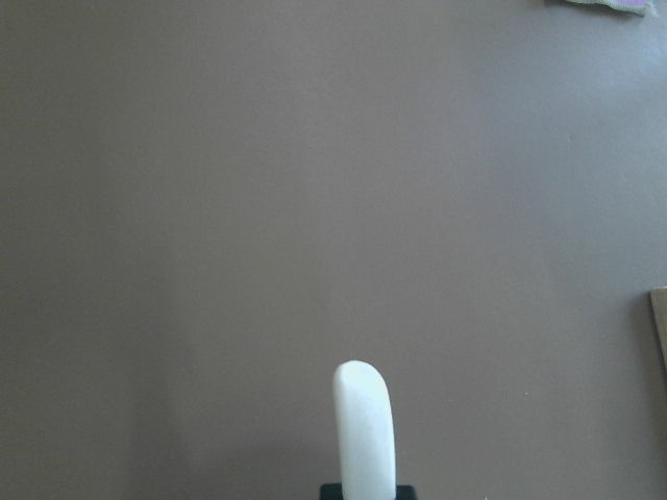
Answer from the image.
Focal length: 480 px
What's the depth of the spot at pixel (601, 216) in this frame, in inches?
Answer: Close to 14.4 inches.
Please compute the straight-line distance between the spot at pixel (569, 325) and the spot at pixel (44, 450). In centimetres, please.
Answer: I'd say 32.5 centimetres.
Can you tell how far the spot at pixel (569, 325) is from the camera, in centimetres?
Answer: Approximately 33.9 centimetres.
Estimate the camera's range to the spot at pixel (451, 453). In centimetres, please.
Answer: Somewhere near 29.5 centimetres.
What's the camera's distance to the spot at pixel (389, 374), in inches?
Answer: It's roughly 11.5 inches from the lens.
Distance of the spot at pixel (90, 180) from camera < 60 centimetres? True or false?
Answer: True.
